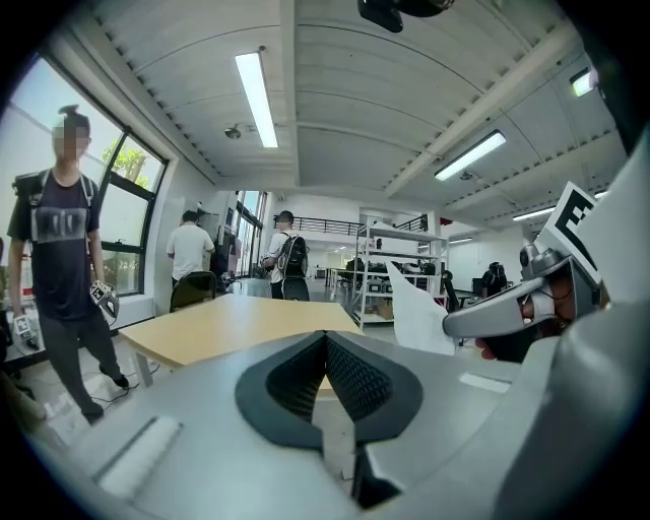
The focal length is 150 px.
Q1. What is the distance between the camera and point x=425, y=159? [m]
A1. 1.805 m

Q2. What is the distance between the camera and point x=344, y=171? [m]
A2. 2.587 m

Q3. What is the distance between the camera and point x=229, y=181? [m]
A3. 2.789 m

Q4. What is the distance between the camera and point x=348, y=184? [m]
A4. 3.040 m

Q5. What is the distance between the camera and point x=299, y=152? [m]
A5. 2.153 m

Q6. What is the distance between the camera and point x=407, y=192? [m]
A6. 3.032 m

